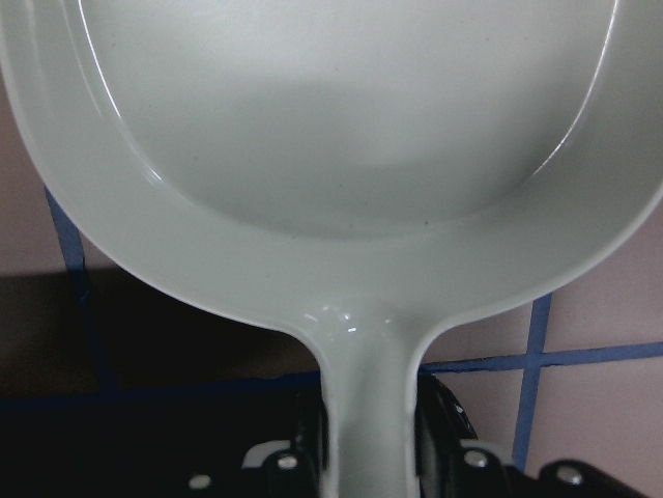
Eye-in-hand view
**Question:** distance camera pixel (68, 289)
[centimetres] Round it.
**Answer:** Close to 24 cm.

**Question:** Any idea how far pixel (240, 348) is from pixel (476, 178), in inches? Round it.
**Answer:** The distance is about 6 in.

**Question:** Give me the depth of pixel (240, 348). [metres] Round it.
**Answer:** It's roughly 0.26 m from the lens.

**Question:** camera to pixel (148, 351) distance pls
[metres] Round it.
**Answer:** The camera is 0.25 m from pixel (148, 351).

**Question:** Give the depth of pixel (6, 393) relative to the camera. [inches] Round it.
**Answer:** It's 10 in away.

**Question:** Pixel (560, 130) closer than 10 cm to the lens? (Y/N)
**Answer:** N.

